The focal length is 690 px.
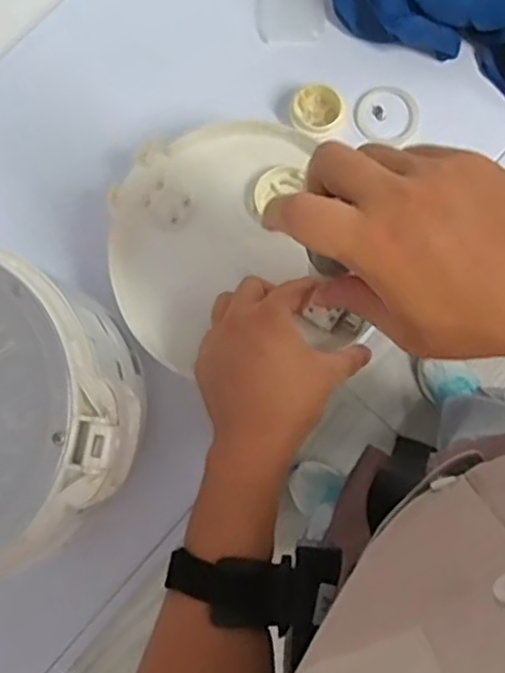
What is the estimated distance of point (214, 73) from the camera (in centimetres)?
59.9

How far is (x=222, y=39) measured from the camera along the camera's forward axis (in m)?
0.596

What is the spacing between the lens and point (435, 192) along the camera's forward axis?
0.298 metres

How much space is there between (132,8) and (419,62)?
0.266 meters

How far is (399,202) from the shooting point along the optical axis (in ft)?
0.978

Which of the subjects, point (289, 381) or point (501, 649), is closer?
point (501, 649)

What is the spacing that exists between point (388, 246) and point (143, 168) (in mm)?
312

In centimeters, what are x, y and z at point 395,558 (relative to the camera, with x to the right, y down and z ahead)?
(7.1, 10.9, 34.9)

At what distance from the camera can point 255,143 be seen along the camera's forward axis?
547 mm

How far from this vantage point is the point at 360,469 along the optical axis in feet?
2.154

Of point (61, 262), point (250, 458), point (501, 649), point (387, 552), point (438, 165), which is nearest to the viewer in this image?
point (501, 649)

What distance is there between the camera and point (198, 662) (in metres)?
0.414

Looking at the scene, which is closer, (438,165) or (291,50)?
(438,165)

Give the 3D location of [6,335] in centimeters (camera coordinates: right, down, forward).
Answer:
(-13.8, -0.2, 39.4)

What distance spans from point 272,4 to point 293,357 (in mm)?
345

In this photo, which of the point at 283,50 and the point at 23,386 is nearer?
the point at 23,386

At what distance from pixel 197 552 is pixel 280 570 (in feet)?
0.198

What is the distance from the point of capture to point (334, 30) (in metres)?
0.606

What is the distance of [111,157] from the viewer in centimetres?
59.9

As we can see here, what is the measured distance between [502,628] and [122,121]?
496mm

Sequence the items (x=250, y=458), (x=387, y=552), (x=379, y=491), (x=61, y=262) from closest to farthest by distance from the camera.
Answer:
(x=387, y=552)
(x=250, y=458)
(x=379, y=491)
(x=61, y=262)

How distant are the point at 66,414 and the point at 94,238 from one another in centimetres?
24.2

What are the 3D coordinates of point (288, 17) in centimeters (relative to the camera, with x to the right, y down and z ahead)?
(3.3, -29.4, 60.6)
